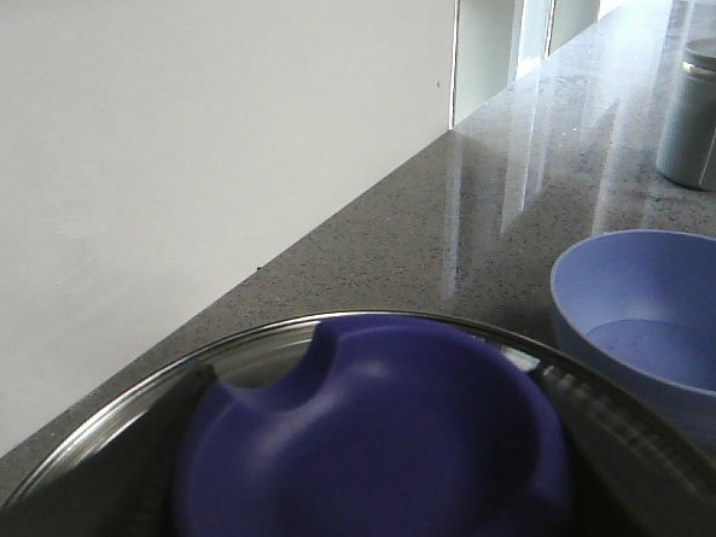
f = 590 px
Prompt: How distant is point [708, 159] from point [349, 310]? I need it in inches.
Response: 15 inches

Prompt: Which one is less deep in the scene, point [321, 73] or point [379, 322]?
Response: point [379, 322]

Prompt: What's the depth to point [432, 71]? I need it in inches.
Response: 26 inches

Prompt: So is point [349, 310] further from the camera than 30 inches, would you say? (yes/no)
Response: no

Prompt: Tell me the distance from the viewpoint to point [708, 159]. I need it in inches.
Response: 22 inches

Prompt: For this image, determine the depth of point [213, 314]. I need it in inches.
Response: 18 inches

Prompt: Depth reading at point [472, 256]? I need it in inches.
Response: 20 inches

